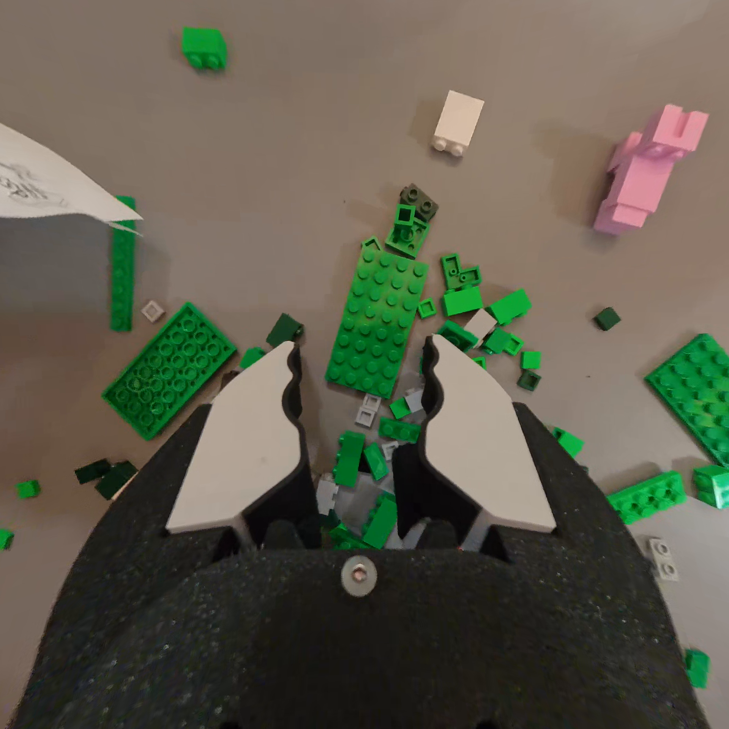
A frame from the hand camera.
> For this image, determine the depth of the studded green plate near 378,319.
~14.3 centimetres
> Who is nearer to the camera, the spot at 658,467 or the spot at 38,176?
The spot at 38,176
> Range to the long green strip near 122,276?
~14.8 centimetres
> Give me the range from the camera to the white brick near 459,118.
~13.3 centimetres
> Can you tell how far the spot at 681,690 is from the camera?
~4.2 centimetres
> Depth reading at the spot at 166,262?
~15.0 centimetres
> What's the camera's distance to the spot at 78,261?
~15.2 centimetres
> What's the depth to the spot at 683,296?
~14.1 centimetres
